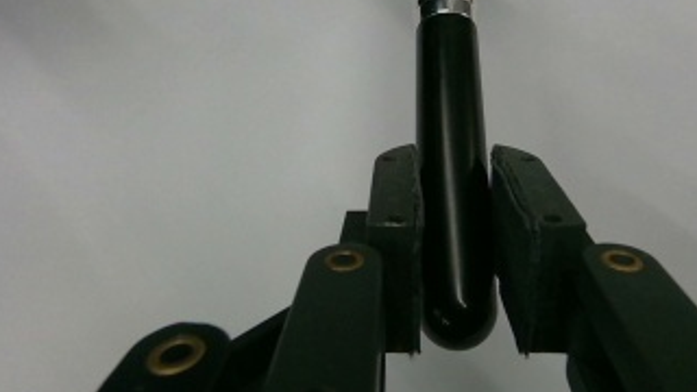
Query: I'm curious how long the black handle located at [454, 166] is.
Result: 69 millimeters.
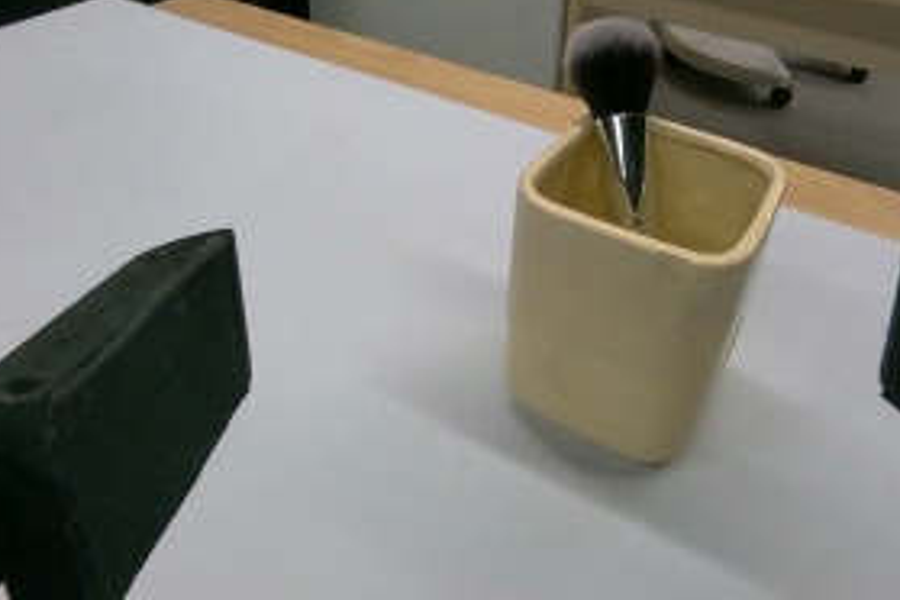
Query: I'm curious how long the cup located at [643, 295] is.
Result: 125 millimeters.
